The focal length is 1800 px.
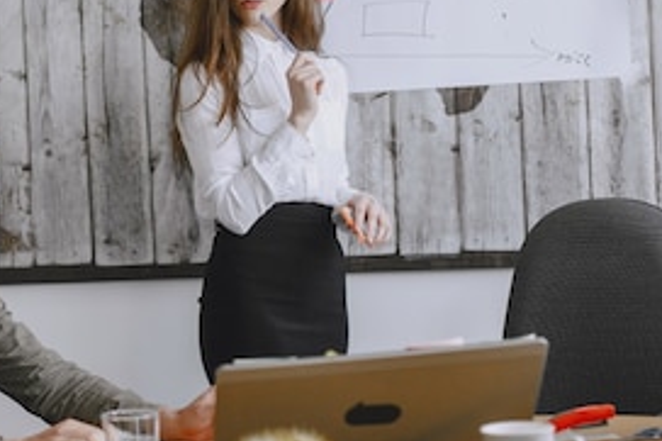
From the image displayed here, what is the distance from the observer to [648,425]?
2504 mm

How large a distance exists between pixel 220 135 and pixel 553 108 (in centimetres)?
71

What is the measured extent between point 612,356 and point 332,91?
0.85 metres

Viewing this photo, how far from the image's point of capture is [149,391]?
4.02 meters

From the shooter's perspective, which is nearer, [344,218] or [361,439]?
[361,439]

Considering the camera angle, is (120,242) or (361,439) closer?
(361,439)

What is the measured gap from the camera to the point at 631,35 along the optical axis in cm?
379

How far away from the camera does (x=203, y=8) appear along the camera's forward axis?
146 inches

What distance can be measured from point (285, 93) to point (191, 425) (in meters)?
1.31

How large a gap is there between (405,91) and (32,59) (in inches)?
33.6

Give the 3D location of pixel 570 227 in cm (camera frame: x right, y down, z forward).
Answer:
(43, 1, 327)

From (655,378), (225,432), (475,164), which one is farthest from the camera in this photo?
(475,164)

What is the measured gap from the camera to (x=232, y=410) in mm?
1943

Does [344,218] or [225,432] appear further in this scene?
[344,218]

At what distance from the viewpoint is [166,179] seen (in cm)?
400

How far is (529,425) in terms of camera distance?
1.91 m

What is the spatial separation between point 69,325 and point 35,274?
14cm

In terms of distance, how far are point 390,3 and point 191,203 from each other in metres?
0.62

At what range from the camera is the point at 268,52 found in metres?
3.69

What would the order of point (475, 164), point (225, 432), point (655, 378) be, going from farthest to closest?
point (475, 164) → point (655, 378) → point (225, 432)

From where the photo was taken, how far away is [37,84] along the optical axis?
13.2 ft

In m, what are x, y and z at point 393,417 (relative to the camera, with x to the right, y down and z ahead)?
(0.07, 0.22, 2.03)

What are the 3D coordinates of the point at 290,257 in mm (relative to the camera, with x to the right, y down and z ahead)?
(-80, 73, 3590)
